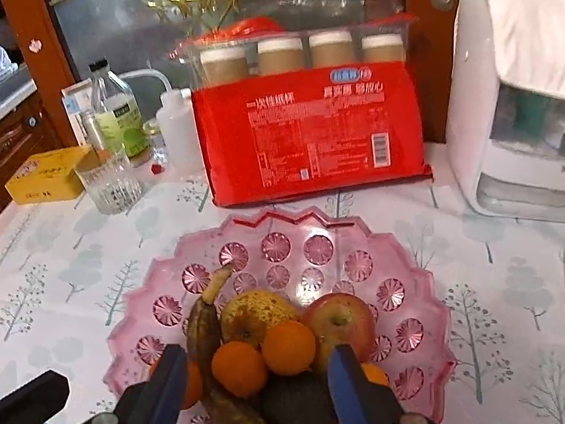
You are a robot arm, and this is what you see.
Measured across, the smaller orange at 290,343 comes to 39 millimeters.
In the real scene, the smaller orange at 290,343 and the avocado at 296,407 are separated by 46 millimeters, point to point.
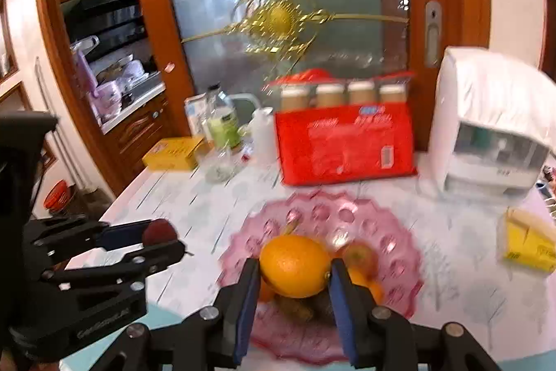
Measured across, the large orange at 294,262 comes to 33 millimeters.
